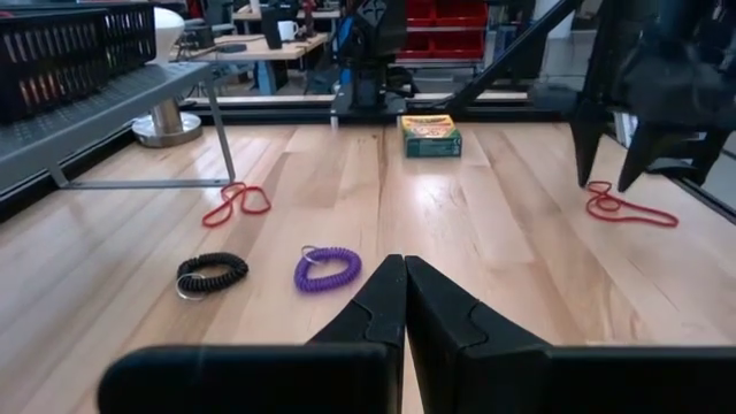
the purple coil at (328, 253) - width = 5.2 cm
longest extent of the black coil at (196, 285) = 5.4 cm
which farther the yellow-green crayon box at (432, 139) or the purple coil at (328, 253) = the yellow-green crayon box
